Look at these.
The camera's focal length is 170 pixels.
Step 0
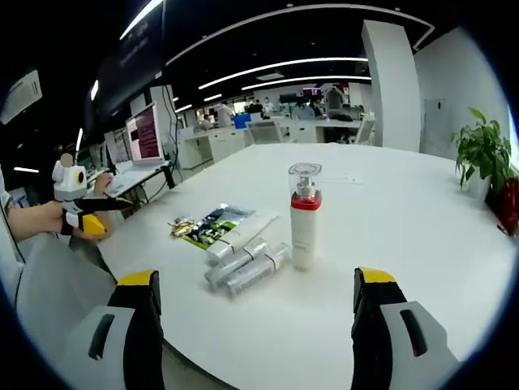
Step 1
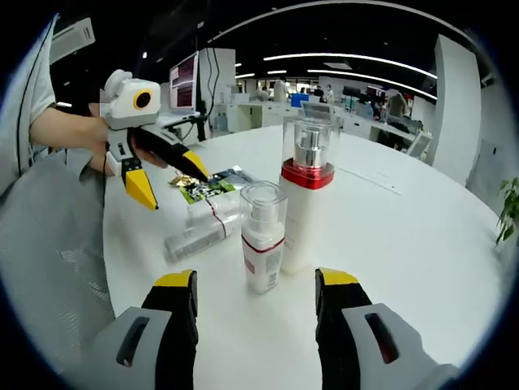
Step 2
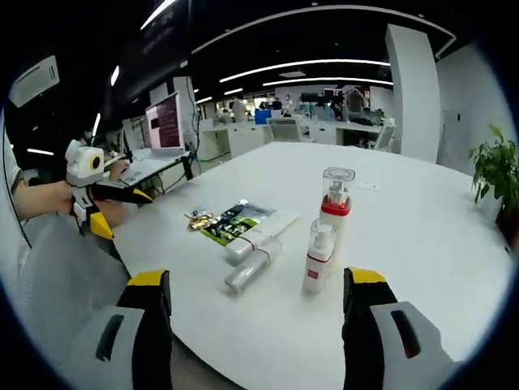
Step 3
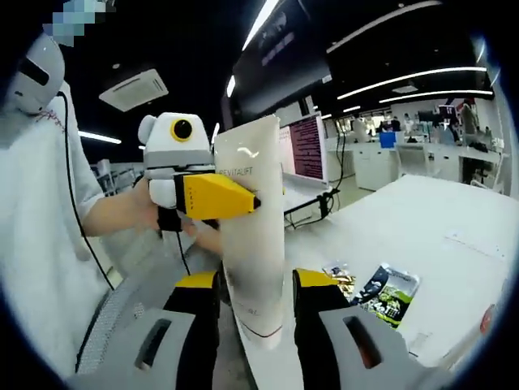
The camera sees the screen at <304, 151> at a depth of 0.593 metres.
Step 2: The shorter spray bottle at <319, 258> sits 0.179 metres from the camera.
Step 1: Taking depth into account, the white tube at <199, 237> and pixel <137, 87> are 0.211 metres apart.
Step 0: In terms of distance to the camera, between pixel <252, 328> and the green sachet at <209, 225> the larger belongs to the green sachet at <209, 225>.
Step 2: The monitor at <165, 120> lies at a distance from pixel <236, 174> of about 0.392 metres.
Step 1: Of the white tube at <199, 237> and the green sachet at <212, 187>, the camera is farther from the green sachet.
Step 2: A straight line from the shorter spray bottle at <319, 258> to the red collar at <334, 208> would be 0.063 metres long.
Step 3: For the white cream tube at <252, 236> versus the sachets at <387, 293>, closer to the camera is the white cream tube.
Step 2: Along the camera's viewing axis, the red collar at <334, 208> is 0.192 metres out.
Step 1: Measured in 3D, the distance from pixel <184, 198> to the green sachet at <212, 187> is 0.065 metres.
